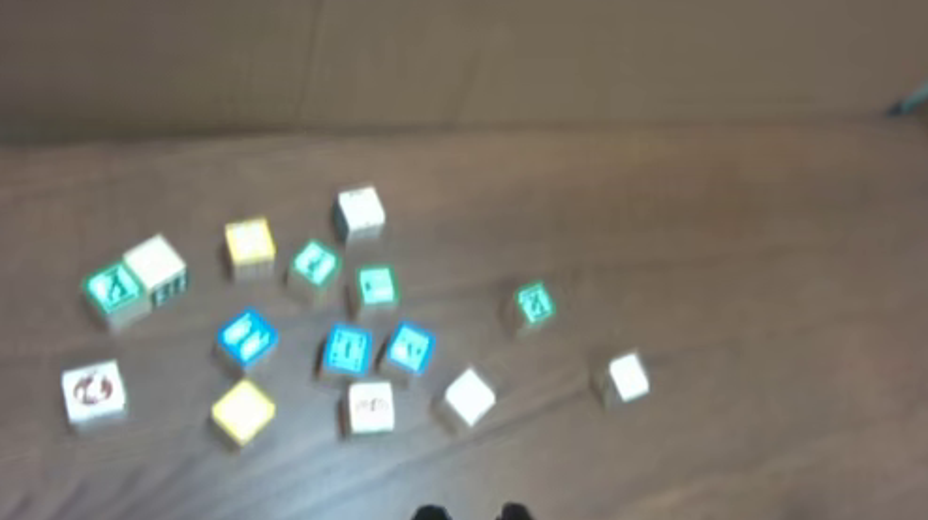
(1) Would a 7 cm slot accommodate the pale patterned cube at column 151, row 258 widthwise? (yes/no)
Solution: yes
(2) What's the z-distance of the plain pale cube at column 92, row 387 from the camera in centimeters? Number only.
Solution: 37
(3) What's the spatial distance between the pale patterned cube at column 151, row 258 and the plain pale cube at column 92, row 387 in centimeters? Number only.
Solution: 9
